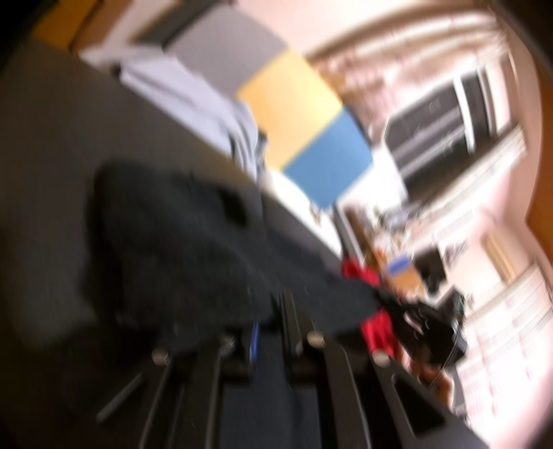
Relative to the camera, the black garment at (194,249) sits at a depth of 13 cm.
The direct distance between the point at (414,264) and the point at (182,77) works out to 298 cm.
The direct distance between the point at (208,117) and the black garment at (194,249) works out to 54 cm.
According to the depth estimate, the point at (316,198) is 110 cm from the camera.
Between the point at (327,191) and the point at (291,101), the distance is 51 cm.
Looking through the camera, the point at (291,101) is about 76 cm away.
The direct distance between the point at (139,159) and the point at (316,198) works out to 100 cm.
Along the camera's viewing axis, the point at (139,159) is 18 cm out.
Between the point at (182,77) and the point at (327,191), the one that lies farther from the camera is the point at (327,191).
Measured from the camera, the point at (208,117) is 51 cm away.
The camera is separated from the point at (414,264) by 236 cm.
